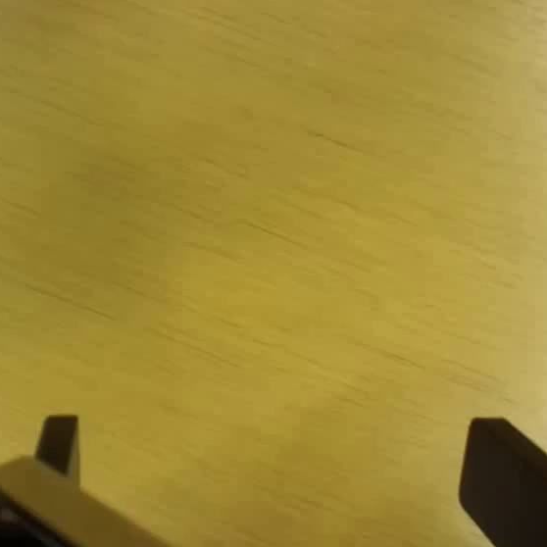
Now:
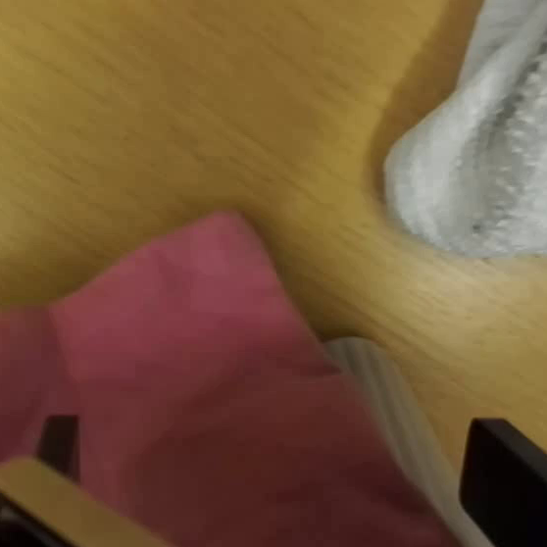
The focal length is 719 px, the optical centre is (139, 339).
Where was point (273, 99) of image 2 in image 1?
[264, 512]
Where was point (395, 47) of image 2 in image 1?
[329, 474]
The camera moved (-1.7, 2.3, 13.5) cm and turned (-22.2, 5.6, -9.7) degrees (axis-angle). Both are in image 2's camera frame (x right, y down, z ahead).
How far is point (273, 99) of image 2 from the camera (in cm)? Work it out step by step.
In image 1: (264, 512)
Lens distortion: small
Without the rotation = (264, 512) rotated by (22.2, -5.6, 9.7) degrees = (184, 242)
Parallax in y = 242 − 99 = 143 px
Pixels from centre = 242 − 339 = -97 px
Depth = (focal length × move down − pixels from centre × move ahead) ÷ parallax = (719 × 2.3 − (-97) × 13.5) ÷ 143 = (1653.7 − (-1309.5)) ÷ 143 = 2963.2 ÷ 143 = 20.7 cm
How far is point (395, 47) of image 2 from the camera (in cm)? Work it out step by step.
In image 1: (329, 474)
Lens distortion: small
Without the rotation = (329, 474) rotated by (22.2, -5.6, 9.7) degrees = (253, 217)
Parallax in y = 217 − 47 = 170 px
Pixels from centre = 217 − 339 = -122 px
Depth = (focal length × move down − pixels from centre × move ahead) ÷ parallax = (719 × 2.3 − (-122) × 13.5) ÷ 170 = (1653.7 − (-1647)) ÷ 170 = 3300.7 ÷ 170 = 19.4 cm
